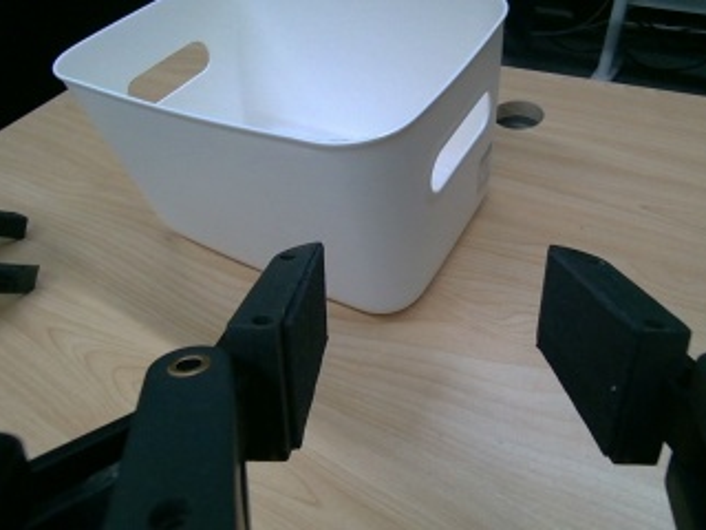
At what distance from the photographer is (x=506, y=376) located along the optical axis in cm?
28.3

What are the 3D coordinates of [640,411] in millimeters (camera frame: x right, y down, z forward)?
(45, 23, 72)

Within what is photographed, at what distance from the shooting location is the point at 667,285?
30.2cm

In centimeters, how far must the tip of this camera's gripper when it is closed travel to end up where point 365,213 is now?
13.6

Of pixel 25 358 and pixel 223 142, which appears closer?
pixel 223 142

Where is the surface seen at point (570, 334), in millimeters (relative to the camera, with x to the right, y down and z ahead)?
(41, 13, 88)

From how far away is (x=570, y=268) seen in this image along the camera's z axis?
0.288 ft

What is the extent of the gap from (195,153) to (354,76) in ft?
0.600

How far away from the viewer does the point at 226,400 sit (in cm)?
6.2

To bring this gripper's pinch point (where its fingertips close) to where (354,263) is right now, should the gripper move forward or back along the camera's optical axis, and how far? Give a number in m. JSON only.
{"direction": "forward", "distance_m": 0.169}

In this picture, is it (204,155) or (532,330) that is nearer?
(204,155)

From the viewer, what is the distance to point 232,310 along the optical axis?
354mm

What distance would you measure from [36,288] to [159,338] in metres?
0.136

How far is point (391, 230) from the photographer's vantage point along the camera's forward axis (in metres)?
0.254

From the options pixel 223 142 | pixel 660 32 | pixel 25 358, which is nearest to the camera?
pixel 223 142

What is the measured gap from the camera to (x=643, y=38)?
1670 millimetres

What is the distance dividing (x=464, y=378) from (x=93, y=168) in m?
0.431

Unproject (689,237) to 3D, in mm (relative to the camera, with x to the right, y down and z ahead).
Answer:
(242, -20, 324)

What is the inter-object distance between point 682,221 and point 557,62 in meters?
1.569

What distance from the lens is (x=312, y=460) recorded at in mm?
273

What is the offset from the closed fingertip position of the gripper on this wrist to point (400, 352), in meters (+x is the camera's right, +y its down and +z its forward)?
(0.012, 0.049, 0.195)

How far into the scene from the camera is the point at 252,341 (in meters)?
0.073

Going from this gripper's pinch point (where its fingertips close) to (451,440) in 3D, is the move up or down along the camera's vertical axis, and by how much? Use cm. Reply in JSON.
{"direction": "down", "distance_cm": 9.2}

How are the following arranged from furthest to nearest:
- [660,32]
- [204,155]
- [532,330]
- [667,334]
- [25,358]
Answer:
[660,32] → [25,358] → [532,330] → [204,155] → [667,334]

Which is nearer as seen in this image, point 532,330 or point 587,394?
point 587,394

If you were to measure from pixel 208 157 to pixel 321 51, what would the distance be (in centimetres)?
18.7

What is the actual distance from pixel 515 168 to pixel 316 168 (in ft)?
0.767
